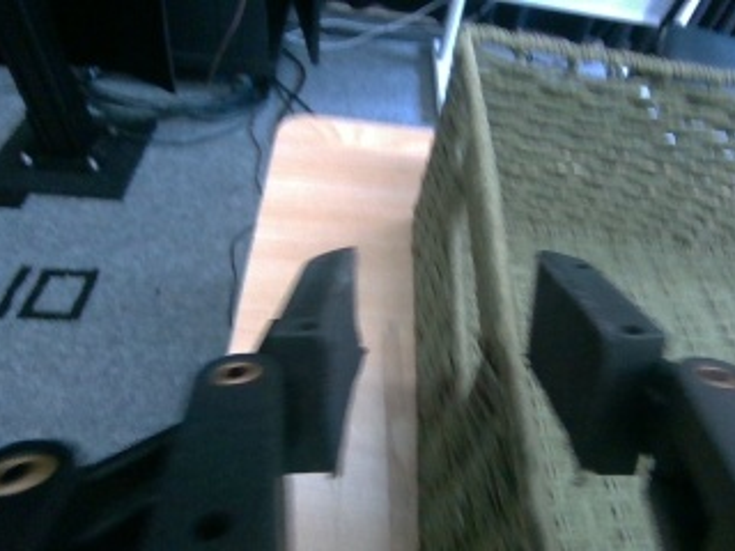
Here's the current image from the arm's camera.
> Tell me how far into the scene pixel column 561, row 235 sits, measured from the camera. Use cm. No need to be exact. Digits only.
31
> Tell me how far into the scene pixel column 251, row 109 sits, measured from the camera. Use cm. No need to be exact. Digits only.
142
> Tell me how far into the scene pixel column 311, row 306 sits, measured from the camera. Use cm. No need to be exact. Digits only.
8
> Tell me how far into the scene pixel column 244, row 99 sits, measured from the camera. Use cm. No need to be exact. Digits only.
140
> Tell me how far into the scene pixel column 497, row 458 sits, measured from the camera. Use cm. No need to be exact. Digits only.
11
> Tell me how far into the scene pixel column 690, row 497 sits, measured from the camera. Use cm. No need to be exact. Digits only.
6
